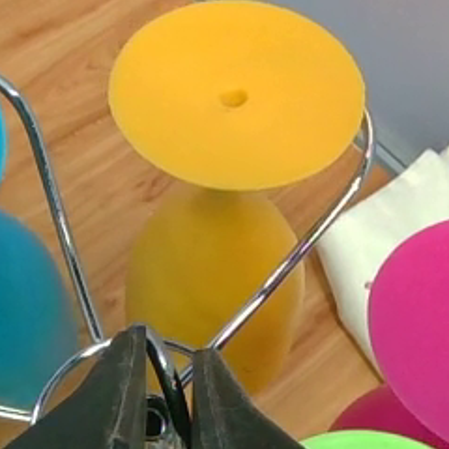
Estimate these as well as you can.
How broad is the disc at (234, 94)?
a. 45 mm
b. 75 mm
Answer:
b
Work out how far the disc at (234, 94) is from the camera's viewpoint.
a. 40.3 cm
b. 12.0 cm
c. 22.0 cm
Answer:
c
